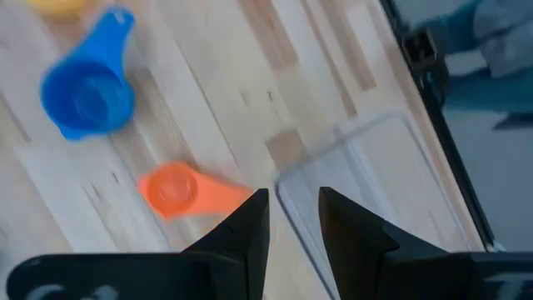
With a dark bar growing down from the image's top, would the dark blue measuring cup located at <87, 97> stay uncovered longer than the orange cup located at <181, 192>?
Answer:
No.
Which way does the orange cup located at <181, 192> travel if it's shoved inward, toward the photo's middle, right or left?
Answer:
Right.
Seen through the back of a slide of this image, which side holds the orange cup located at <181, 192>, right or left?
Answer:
Right.
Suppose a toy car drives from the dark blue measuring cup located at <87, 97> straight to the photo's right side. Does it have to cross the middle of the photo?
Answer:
Yes.
